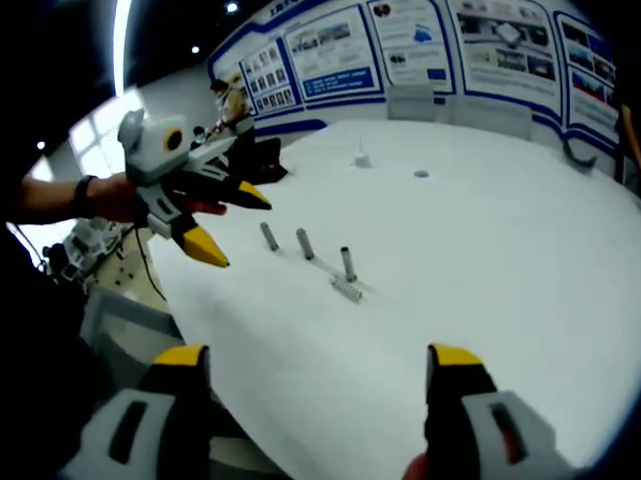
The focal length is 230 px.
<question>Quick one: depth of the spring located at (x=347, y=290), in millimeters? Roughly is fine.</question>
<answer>301 millimetres</answer>
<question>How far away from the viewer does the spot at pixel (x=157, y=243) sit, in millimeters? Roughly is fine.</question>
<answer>606 millimetres</answer>
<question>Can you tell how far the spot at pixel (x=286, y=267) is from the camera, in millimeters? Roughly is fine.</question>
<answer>369 millimetres</answer>
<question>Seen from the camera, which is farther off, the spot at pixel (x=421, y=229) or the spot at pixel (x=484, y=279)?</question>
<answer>The spot at pixel (x=421, y=229)</answer>
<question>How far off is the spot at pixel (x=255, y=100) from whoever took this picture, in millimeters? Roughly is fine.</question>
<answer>3105 millimetres</answer>
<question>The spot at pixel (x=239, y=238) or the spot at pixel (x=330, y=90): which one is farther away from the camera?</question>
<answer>The spot at pixel (x=330, y=90)</answer>
